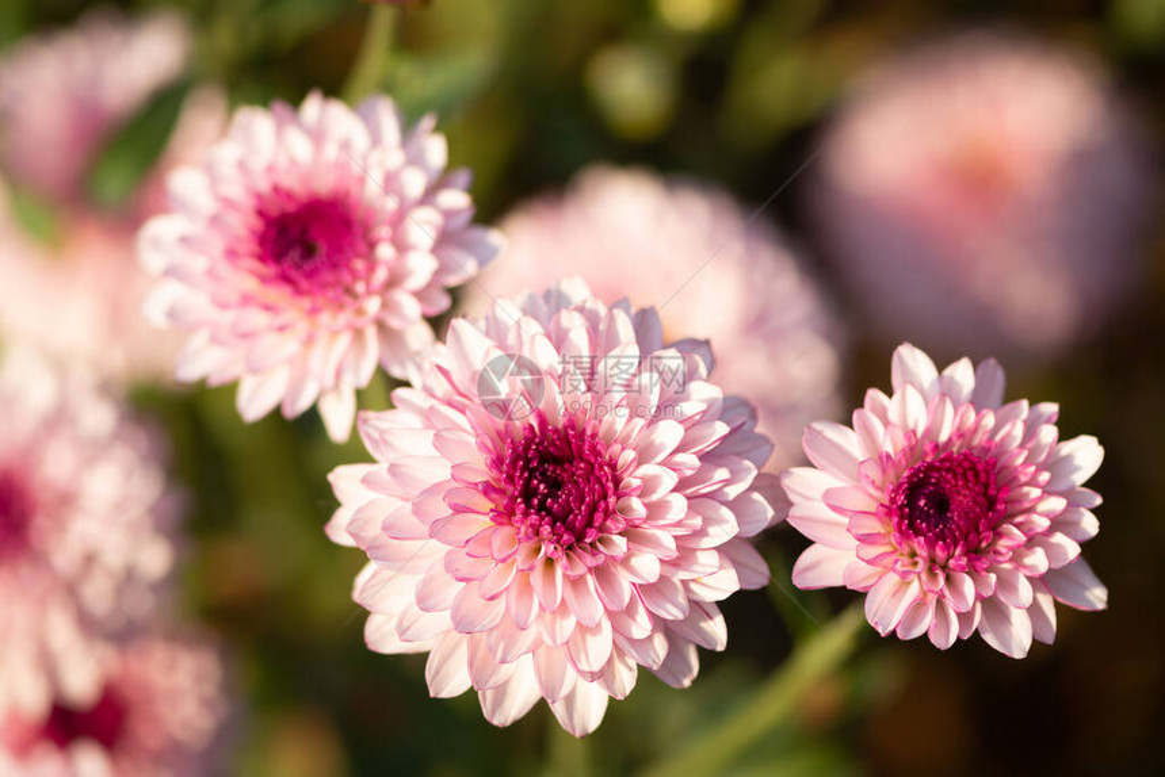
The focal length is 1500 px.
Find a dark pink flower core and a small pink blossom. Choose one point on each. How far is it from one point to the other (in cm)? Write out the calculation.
Dark pink flower core: at (556, 486), depth ~ 17.6 cm
Small pink blossom: at (556, 509), depth ~ 17.3 cm
Gap in the image plane ~ 0.3 cm
Depth gap = 17.6 - 17.3 = 0.3 cm
Total distance = sqrt(gap in the image plane**2 + depth gap**2) = sqrt(0.3**2 + 0.3**2) = 0.4 cm
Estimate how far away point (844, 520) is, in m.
0.17
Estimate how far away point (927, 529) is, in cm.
16.9
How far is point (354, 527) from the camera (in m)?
0.17
